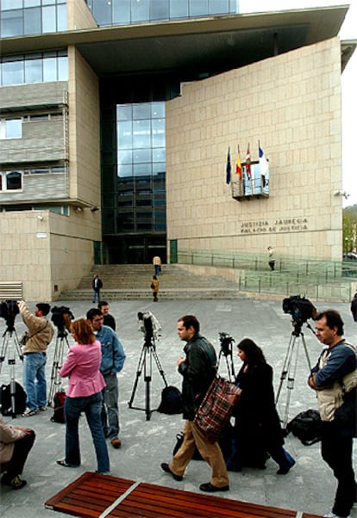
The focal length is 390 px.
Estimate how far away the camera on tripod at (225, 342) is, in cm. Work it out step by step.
Edges: (224, 332), (226, 356)
Actual span ≈ 32.3 cm
Span in the image = √((226 − 224)² + (356 − 332)²) = 24 px
Depth = focal length × actual span / span in the image = 390 × 32.3 / 24 = 524.9 cm
